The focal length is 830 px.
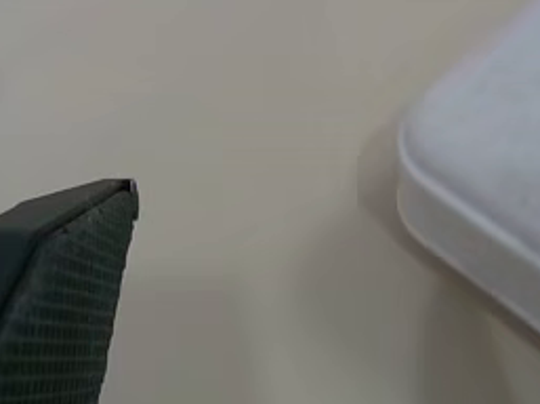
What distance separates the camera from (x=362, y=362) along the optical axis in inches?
5.79

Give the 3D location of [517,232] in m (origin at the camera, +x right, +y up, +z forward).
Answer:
(0.039, -0.005, 0.128)

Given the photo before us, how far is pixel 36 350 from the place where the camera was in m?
0.07

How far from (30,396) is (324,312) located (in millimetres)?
85

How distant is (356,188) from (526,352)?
0.05 meters

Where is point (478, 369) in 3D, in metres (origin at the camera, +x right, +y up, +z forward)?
(0.036, -0.029, 0.143)

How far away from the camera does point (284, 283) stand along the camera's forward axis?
0.514ft

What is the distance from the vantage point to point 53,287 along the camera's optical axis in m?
0.08

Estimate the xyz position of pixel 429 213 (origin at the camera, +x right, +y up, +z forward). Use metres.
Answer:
(0.028, -0.002, 0.144)

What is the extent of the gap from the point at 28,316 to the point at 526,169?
0.282ft

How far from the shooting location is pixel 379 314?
15.1cm

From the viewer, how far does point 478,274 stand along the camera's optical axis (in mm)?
146

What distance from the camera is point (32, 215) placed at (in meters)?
0.09

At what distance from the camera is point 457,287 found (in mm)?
152

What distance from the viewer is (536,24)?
0.15 metres

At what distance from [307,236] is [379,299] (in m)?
0.02
